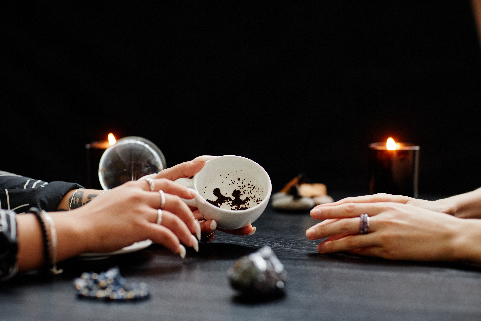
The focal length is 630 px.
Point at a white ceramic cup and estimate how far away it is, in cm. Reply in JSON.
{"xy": [226, 183], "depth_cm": 82.0}
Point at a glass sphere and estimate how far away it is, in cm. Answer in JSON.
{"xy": [129, 161], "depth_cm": 95.7}
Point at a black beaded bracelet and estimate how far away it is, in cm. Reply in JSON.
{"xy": [45, 238], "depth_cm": 66.0}
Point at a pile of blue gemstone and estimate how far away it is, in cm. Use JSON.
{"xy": [110, 287], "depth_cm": 62.6}
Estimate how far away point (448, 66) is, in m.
1.31
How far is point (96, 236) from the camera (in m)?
0.68
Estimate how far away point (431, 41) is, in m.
1.31
